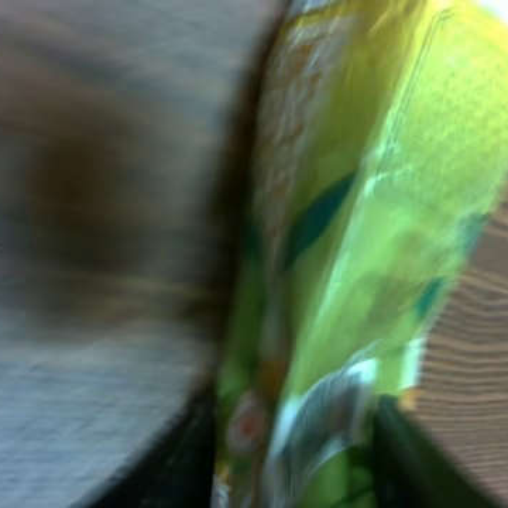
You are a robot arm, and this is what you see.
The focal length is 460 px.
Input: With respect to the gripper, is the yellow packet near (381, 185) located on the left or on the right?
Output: right
